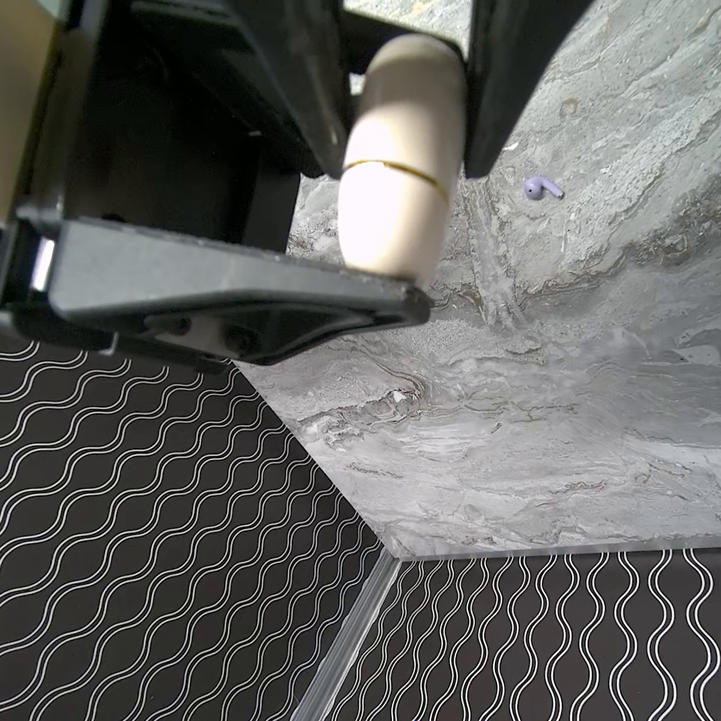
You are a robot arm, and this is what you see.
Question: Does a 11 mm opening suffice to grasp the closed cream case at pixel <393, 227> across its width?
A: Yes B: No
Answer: B: No

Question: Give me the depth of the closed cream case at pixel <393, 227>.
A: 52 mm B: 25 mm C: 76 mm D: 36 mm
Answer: C: 76 mm

